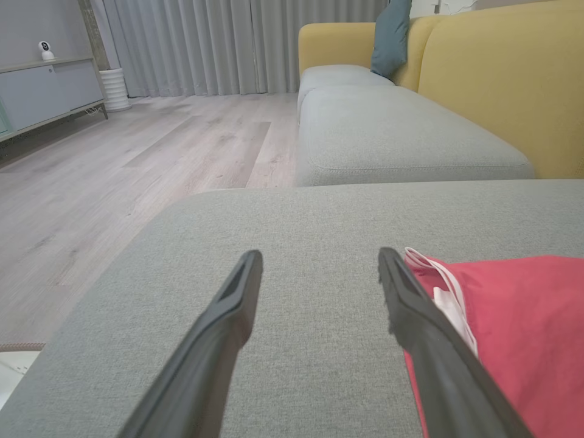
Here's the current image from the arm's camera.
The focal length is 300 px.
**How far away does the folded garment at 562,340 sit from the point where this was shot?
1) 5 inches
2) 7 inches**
2)

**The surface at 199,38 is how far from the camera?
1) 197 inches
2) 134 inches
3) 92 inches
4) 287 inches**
2)

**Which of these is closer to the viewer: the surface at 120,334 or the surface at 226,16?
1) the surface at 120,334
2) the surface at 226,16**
1)

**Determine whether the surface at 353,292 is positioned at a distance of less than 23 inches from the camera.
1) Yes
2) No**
1)

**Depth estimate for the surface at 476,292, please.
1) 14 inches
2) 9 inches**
2)

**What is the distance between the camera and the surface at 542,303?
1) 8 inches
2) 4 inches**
1)

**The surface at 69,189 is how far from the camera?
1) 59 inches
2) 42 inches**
1)

